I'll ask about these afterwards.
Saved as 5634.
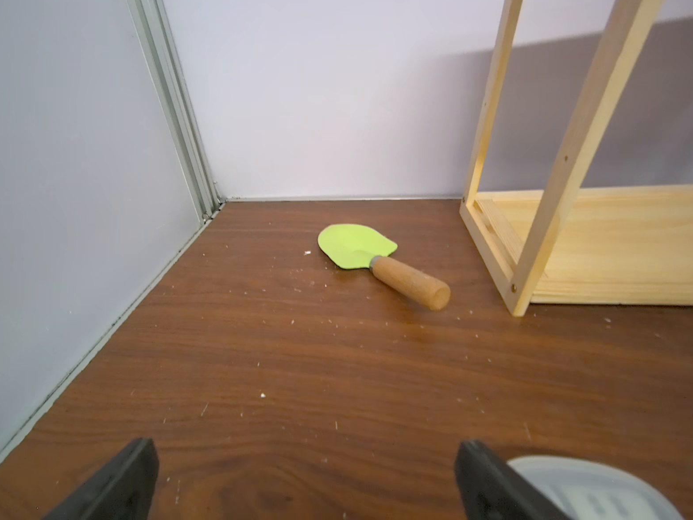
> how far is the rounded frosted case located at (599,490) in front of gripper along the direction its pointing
2.3 cm
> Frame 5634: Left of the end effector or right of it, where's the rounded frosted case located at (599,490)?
right
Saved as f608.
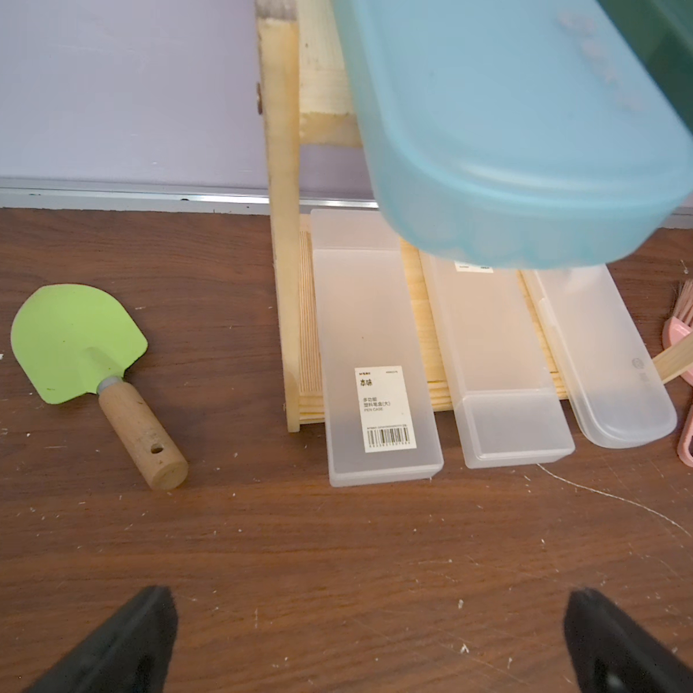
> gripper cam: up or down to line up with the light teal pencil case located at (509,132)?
up
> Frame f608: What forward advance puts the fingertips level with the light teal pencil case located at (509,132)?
2.7 cm
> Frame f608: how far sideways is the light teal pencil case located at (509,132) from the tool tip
2.7 cm right
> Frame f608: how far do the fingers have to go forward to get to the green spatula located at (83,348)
19.5 cm
